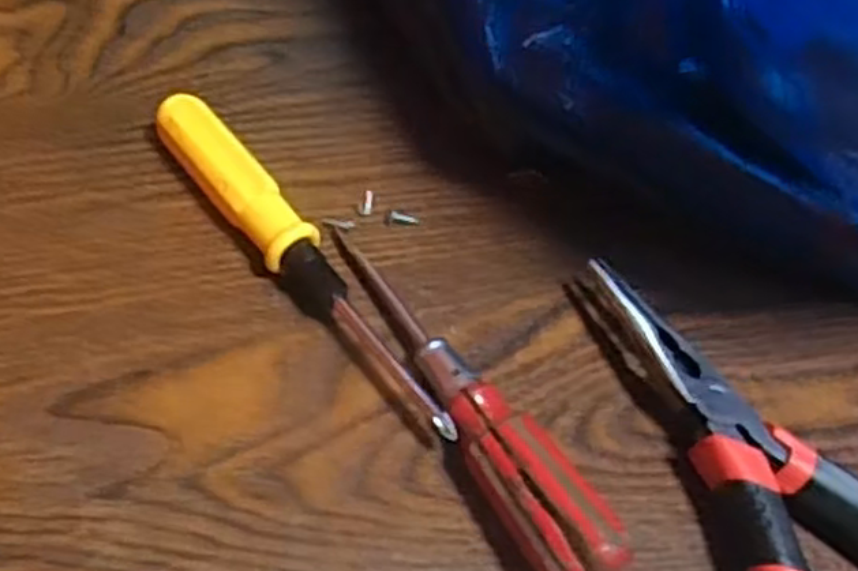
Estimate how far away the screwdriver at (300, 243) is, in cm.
31.5
